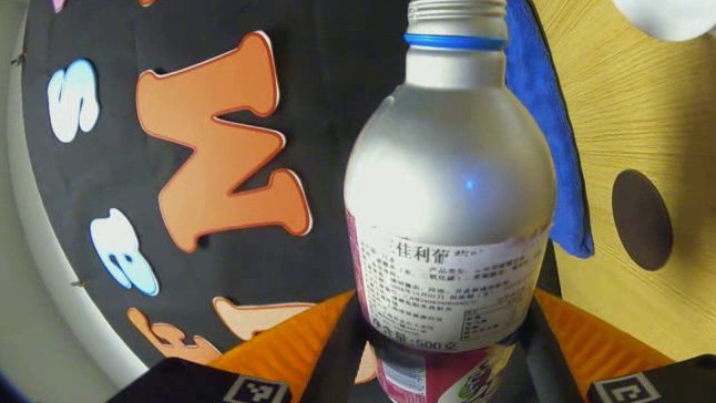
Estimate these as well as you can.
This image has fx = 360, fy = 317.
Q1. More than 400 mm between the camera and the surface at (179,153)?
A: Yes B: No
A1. A

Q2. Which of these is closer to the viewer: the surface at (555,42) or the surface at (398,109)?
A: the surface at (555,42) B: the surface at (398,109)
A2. B

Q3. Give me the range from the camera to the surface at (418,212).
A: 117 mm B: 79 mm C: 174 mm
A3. B

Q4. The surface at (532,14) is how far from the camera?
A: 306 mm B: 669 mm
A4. A

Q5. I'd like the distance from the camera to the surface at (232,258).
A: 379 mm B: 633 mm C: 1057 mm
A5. B

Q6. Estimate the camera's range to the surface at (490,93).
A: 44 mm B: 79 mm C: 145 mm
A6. B

